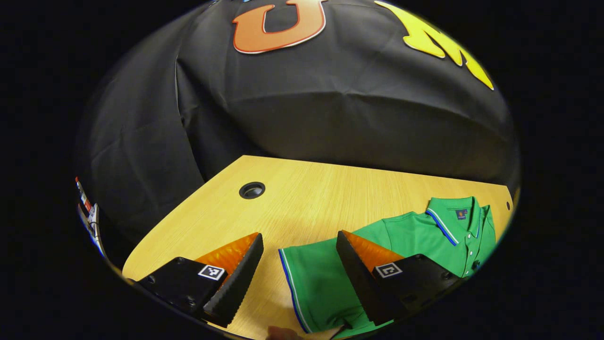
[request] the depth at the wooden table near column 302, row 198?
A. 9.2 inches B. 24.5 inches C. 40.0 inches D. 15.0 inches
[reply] A.
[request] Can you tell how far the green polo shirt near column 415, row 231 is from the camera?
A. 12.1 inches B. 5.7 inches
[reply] B.
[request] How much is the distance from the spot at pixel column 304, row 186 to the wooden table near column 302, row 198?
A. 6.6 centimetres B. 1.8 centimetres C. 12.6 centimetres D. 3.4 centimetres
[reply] D.
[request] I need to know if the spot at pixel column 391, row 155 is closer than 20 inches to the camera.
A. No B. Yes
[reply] B.
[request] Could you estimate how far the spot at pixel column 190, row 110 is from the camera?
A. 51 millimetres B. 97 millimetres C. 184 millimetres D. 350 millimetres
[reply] D.
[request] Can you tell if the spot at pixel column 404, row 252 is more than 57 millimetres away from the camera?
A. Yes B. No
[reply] A.
